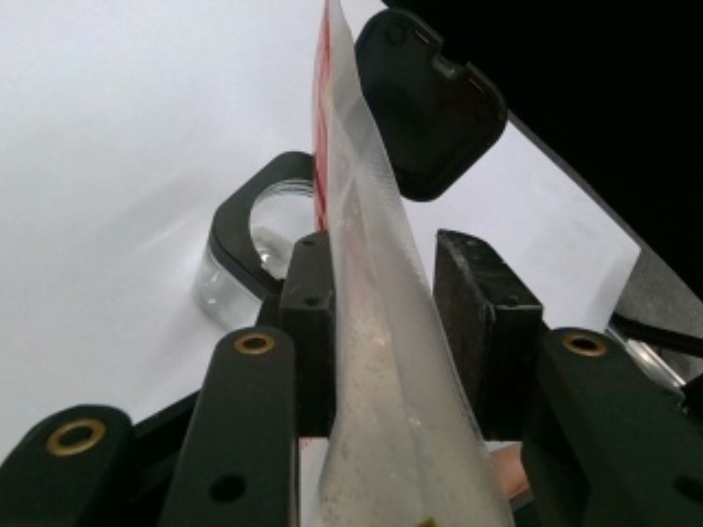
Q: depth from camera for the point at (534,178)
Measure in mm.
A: Looks like 431 millimeters.
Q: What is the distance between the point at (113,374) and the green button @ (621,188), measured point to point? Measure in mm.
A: I don't see the green button anywhere in the frame.
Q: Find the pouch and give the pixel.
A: (370,363)
